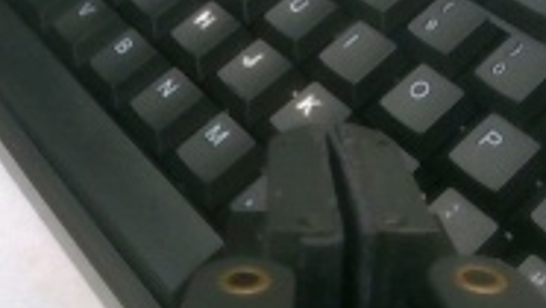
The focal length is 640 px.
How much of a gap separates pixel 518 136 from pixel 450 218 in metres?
0.022

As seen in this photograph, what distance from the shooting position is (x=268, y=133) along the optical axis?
14.0 centimetres

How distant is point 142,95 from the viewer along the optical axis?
148mm

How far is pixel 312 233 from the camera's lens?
0.246 feet

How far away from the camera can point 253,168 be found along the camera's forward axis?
0.137m

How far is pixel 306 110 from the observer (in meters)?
0.138

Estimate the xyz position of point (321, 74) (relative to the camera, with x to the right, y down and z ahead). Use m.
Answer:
(0.011, -0.018, 0.145)

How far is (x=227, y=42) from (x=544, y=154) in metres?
0.075

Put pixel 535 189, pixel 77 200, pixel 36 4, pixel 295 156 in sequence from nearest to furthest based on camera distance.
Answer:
1. pixel 295 156
2. pixel 535 189
3. pixel 77 200
4. pixel 36 4

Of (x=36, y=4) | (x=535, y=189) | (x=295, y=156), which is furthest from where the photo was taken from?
(x=36, y=4)

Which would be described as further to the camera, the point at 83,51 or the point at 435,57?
the point at 83,51

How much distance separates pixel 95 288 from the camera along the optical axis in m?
0.147

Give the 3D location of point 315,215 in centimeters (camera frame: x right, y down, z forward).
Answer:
(0.5, 0.7, 7.8)

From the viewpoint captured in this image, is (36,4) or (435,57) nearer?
(435,57)

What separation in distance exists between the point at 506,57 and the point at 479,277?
0.078 meters

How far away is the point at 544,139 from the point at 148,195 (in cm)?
8.2

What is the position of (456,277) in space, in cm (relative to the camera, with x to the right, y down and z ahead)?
(2.0, 1.3, 6.9)

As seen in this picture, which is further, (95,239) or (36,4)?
(36,4)

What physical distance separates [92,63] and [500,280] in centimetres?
11.7

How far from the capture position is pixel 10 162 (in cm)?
17.0

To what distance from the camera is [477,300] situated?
2.60 inches

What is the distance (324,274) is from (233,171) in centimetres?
6.3

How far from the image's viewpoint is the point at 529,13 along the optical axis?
0.461 feet
